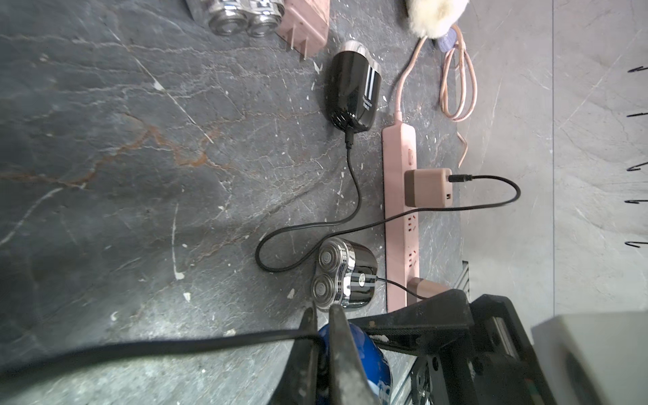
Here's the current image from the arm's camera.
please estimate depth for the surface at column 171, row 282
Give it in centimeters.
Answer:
roughly 12.0 centimeters
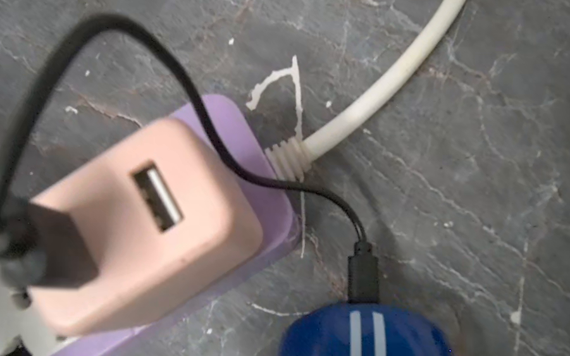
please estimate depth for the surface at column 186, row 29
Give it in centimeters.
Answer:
roughly 17.0 centimeters
